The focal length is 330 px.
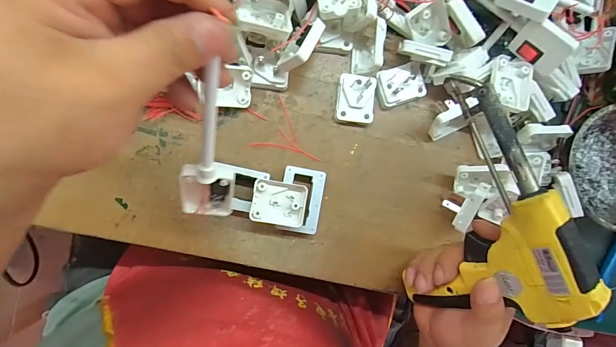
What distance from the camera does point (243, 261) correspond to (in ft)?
1.06

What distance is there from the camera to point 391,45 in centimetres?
34.0

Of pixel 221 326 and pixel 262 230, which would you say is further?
pixel 262 230

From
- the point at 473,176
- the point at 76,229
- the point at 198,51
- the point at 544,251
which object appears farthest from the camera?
the point at 473,176

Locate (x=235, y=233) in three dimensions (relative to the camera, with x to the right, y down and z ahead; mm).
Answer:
(-70, 58, 325)

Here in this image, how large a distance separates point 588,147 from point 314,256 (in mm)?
315

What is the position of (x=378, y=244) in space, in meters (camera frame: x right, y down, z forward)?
(0.073, 0.073, 0.340)

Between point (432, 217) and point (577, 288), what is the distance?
14.4 cm

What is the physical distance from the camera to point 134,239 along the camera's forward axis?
31.5cm

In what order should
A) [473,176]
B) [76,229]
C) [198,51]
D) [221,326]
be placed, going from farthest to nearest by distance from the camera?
[473,176] > [76,229] > [221,326] > [198,51]

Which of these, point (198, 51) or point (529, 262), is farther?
point (529, 262)

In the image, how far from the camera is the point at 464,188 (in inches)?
13.41

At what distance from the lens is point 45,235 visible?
58.1 cm

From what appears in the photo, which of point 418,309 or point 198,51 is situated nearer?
point 198,51

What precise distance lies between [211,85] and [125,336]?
0.715 ft

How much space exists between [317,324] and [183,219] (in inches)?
6.71

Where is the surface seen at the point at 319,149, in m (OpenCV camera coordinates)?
(0.012, -0.025, 0.335)

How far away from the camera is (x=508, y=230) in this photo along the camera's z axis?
0.24m

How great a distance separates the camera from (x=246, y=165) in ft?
1.08

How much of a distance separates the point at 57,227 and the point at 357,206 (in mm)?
273

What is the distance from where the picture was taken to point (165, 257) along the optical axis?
38.6 cm

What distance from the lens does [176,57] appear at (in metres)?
0.15

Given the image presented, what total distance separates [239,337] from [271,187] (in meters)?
0.12
